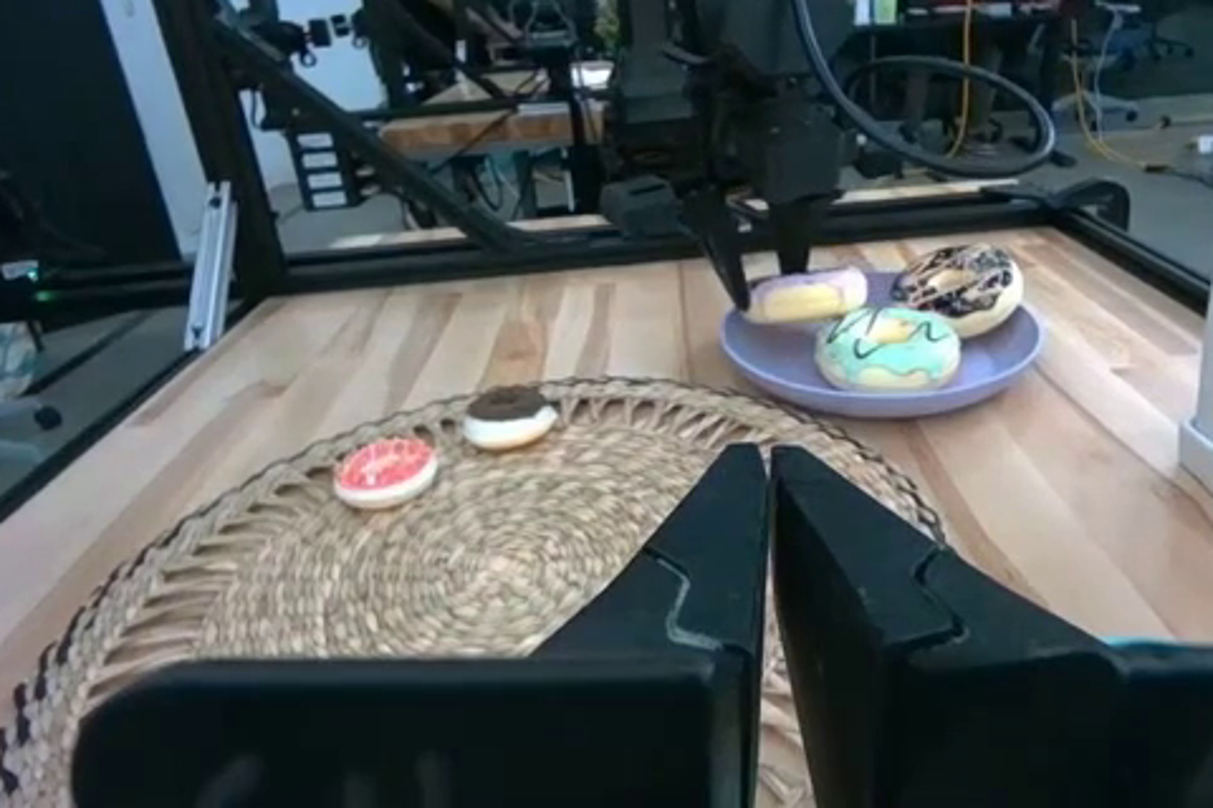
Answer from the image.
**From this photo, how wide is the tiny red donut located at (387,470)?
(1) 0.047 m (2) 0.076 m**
1

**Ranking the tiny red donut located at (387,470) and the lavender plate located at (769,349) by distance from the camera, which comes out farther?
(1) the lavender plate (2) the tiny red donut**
1

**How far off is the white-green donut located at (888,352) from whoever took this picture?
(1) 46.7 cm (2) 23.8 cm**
1

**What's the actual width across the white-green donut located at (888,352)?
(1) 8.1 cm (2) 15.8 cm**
1

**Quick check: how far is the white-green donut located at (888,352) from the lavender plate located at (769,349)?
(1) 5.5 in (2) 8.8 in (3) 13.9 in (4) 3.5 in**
4

